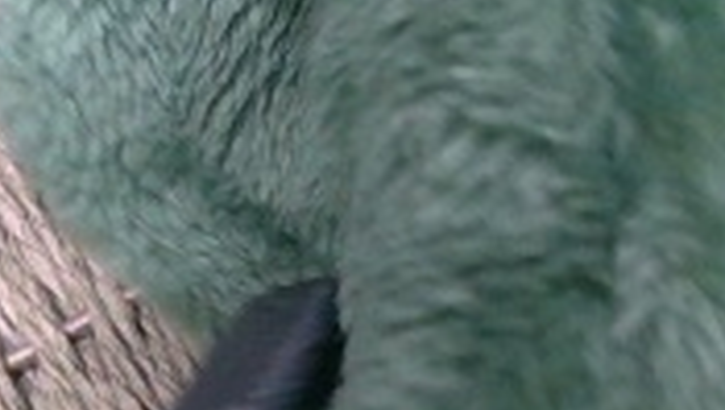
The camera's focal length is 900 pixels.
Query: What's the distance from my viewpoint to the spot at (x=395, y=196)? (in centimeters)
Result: It's about 7.7 centimetres away.
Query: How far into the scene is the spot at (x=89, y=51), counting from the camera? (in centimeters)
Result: The depth is 10.2 centimetres.
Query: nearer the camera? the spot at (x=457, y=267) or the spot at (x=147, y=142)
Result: That's the spot at (x=457, y=267).
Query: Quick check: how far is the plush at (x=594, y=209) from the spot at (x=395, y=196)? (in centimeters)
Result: They're about 1.7 centimetres apart.
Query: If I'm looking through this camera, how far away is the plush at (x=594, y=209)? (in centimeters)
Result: 7.0 centimetres, roughly.
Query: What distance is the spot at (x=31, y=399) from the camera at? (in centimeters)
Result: It's about 15.2 centimetres away.
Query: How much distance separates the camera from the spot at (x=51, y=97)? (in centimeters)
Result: About 10.5 centimetres.
